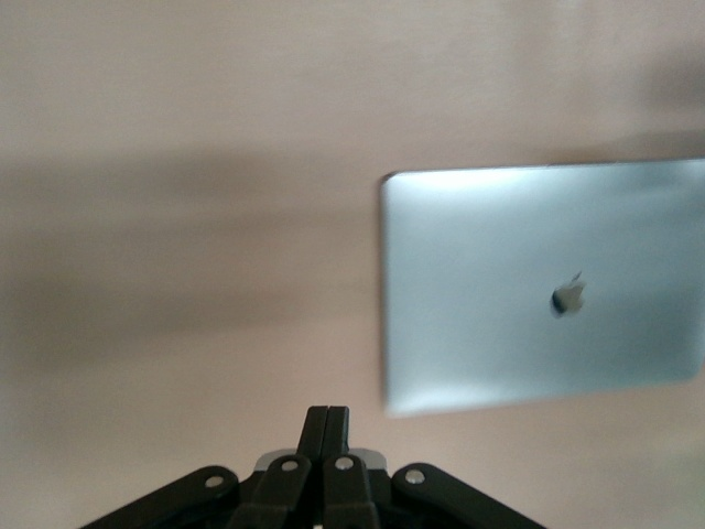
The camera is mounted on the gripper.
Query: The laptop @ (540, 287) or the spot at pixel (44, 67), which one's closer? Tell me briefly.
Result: Closer: the spot at pixel (44, 67)
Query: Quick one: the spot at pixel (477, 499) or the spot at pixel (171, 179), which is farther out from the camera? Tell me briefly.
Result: The more distant is the spot at pixel (171, 179).
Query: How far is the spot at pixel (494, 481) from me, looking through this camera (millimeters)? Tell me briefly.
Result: Approximately 448 mm.
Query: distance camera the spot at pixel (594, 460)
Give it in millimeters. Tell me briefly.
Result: 453 mm, roughly.
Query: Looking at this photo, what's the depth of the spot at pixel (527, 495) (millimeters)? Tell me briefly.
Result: Maybe 462 mm.
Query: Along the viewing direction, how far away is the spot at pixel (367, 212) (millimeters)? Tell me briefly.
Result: Roughly 327 mm from the viewpoint.
